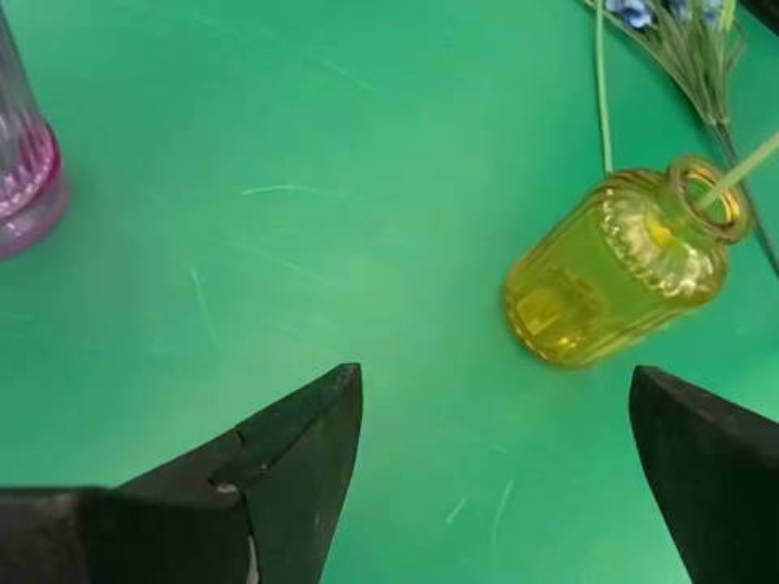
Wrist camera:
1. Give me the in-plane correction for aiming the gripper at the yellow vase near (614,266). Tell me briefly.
54 mm right and 2 mm up.
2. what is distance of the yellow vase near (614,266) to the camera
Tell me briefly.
Its depth is about 187 mm.
